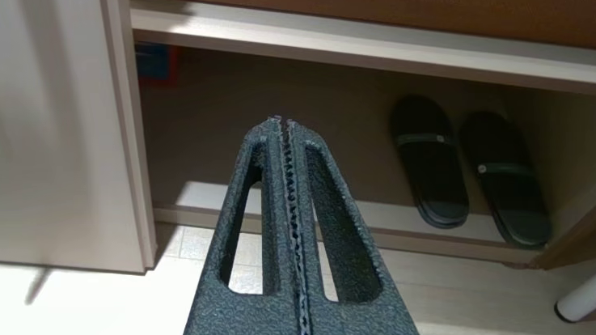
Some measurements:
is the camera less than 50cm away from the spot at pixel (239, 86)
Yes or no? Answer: no
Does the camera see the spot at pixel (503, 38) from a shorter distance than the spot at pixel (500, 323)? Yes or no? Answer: yes
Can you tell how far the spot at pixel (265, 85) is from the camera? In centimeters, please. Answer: 102.3cm
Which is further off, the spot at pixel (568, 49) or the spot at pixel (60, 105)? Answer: the spot at pixel (568, 49)
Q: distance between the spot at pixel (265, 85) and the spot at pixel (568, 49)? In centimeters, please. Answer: 53.6cm
